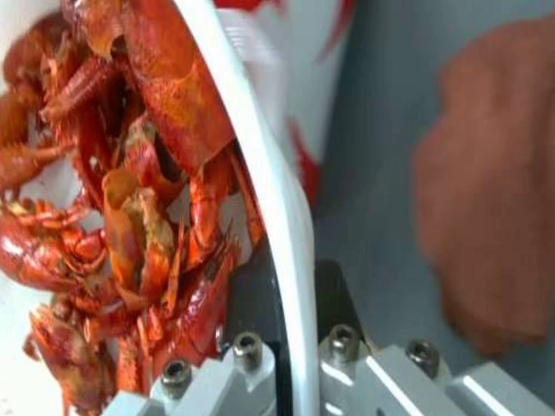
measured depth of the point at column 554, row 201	24.1cm
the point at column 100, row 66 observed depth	13.7cm
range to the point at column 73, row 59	13.7cm
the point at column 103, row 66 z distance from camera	13.7cm
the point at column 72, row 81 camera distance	13.8cm
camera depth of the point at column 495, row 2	30.8cm
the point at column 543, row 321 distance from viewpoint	24.8cm
